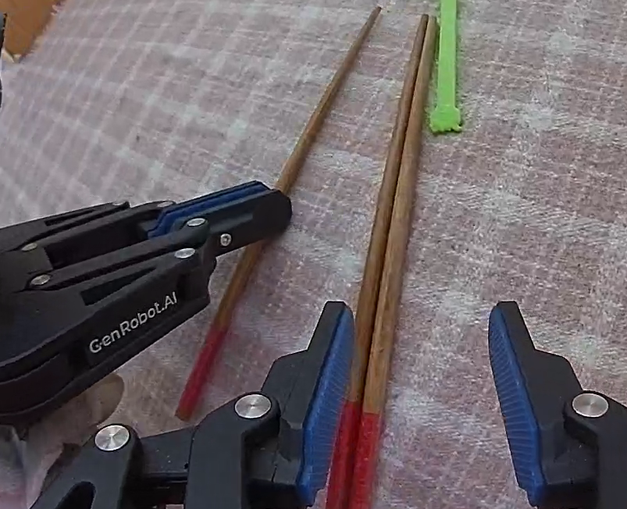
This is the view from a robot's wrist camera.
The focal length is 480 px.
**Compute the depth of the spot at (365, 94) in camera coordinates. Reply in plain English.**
The spot at (365, 94) sits about 8.3 inches away.

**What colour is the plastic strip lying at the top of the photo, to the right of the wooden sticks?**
The plastic strip is bright green.

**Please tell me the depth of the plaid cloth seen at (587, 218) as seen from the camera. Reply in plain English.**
5.7 inches.

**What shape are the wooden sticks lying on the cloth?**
Long, thin and straight

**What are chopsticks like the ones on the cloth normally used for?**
Picking up and eating food

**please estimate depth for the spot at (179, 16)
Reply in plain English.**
It's 12.7 inches away.

